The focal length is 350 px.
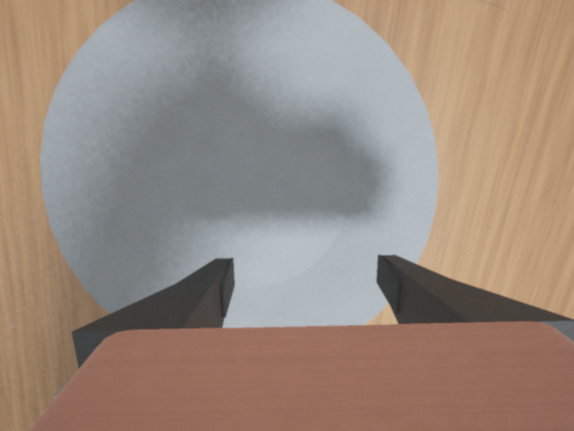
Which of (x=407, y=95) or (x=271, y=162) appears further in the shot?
(x=271, y=162)

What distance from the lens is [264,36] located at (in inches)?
7.34

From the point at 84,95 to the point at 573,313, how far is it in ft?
1.151

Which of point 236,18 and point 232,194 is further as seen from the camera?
point 232,194

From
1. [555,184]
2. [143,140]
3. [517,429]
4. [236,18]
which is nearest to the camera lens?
[517,429]

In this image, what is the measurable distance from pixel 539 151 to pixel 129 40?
24.8 cm

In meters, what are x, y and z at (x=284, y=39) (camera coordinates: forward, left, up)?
(0.187, 0.001, 0.093)

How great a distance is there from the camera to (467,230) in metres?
0.235

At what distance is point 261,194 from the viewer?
22.0 cm

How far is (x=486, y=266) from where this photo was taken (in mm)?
244

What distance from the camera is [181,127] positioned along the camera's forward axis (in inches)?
8.16

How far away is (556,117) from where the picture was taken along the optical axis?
216 mm

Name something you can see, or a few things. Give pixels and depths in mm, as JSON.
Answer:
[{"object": "plate", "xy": [239, 158], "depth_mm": 213}]

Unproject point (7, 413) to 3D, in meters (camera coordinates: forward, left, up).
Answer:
(0.267, 0.212, -0.150)

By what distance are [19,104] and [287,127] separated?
15.6 cm

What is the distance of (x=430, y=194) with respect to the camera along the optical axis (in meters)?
0.205

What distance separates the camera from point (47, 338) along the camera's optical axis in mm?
250

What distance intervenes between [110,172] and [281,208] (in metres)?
0.104
